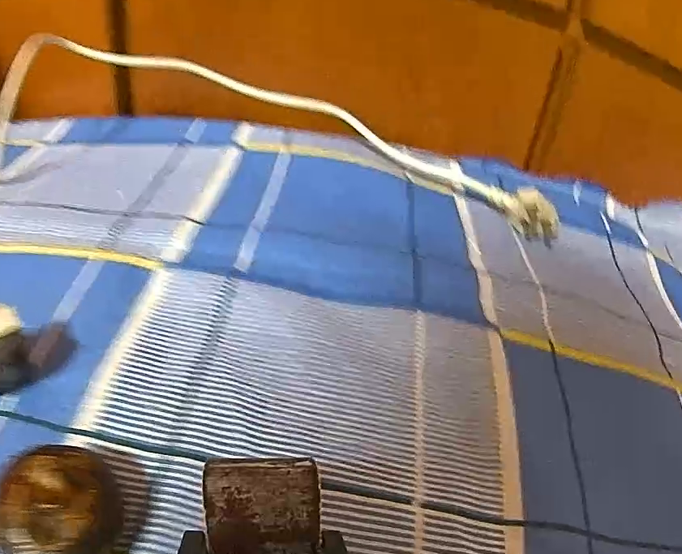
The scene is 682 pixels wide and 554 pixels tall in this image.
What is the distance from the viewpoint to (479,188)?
14.51 inches

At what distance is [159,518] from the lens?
5.65 inches

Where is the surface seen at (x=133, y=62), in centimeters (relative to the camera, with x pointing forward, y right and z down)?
(34.3, -14.9, -17.8)

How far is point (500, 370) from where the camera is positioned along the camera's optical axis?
0.23 metres

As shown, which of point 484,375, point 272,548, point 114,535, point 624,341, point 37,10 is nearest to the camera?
point 272,548

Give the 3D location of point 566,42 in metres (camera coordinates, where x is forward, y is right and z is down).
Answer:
(0.374, 0.199, -0.217)

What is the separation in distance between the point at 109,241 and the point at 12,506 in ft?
0.59

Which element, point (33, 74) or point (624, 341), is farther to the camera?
point (33, 74)

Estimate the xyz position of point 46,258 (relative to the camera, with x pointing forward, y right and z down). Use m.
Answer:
(0.246, -0.161, -0.019)

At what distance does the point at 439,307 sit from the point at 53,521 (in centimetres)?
20.5

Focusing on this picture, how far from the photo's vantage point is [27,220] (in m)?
0.27

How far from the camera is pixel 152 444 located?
0.549 feet

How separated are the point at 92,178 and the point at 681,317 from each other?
44.3 cm

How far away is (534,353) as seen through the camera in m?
0.25

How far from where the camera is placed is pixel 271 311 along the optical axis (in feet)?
0.78

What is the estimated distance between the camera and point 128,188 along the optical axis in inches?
12.40

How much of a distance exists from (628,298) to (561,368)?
0.402 ft

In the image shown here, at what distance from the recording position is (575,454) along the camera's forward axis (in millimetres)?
199

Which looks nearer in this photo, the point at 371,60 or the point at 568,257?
the point at 568,257

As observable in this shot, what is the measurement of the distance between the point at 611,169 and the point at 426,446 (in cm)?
38.1

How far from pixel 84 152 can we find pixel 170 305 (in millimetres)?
214

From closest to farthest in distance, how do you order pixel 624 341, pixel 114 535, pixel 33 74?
pixel 114 535 < pixel 624 341 < pixel 33 74
